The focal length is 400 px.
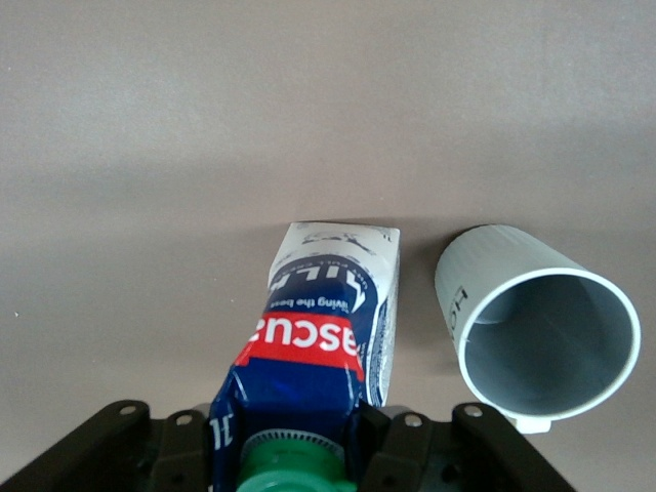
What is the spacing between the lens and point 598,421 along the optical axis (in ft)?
0.989

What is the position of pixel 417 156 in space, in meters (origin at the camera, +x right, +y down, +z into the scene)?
(0.056, -0.061, 0.256)

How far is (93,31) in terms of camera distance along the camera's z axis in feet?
0.834

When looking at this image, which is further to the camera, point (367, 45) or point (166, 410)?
point (166, 410)

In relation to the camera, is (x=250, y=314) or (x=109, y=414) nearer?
(x=109, y=414)

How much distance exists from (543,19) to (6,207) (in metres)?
0.388

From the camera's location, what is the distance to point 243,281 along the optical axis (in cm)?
29.5

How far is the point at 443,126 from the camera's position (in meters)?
0.250

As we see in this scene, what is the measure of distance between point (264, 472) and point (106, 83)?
0.889 ft

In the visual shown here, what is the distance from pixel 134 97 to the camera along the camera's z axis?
0.264 metres

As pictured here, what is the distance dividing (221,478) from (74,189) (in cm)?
27.8

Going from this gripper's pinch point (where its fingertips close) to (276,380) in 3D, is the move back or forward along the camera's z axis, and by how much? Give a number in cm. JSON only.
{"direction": "back", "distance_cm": 5.5}

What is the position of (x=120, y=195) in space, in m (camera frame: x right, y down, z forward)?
(-0.152, -0.040, 0.285)

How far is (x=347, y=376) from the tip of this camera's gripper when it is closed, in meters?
0.062

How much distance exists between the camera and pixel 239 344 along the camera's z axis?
0.312m

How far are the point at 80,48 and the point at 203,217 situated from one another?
134mm

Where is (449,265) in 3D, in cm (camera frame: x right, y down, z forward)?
(7.3, 1.0, 24.5)

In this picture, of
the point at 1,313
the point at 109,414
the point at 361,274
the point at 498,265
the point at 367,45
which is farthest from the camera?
the point at 1,313

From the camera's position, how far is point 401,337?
29.7cm

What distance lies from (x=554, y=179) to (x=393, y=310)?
0.137 metres

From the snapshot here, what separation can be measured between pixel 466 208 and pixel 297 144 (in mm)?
120

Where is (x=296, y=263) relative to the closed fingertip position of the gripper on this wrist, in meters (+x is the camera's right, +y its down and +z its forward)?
(-0.004, -0.057, 0.002)

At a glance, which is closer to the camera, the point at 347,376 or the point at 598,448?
the point at 347,376

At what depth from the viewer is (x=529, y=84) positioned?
0.238 meters

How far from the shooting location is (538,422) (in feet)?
0.674

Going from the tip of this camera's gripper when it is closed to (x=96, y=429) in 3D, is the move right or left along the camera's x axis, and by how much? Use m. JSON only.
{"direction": "left", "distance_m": 0.047}

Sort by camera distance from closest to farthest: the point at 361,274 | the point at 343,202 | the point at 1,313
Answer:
the point at 361,274, the point at 343,202, the point at 1,313
